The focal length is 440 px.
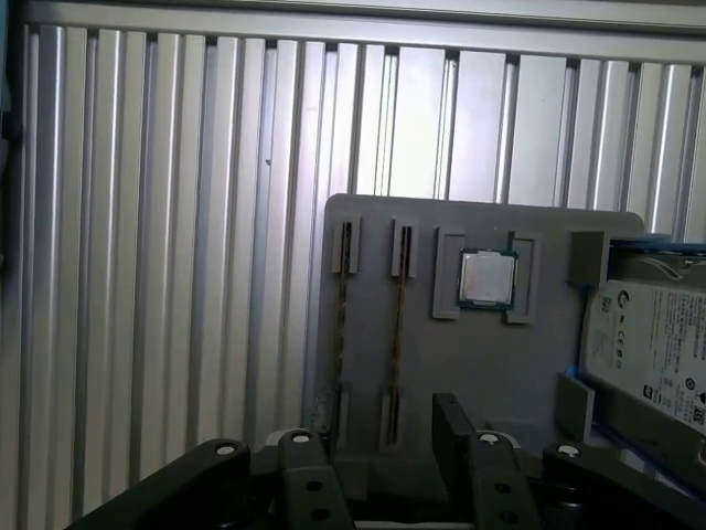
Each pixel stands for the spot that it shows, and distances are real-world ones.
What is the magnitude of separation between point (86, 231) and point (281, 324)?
0.486ft

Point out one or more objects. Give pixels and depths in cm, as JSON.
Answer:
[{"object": "ram", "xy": [396, 332], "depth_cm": 28.2}]

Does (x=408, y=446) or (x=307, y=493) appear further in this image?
(x=408, y=446)

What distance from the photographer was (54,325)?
301 mm

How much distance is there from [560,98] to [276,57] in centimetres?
18.7

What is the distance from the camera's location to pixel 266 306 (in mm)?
295

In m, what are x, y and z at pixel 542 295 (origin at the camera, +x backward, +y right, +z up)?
(-0.280, 0.121, -0.016)

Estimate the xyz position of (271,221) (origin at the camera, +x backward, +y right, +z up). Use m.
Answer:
(-0.291, -0.054, 0.033)

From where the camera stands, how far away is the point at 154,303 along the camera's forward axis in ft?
0.974

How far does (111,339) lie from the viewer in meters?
0.301

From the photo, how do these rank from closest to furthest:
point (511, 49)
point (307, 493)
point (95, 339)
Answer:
point (307, 493) → point (511, 49) → point (95, 339)

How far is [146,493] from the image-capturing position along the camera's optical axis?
86mm

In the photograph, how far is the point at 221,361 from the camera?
0.977ft

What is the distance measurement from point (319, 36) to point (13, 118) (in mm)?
210

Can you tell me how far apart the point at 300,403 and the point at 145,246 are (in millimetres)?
150

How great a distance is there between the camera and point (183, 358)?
0.981 ft

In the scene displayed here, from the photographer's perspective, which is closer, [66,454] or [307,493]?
[307,493]

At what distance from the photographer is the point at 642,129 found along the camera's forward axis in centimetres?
28.0
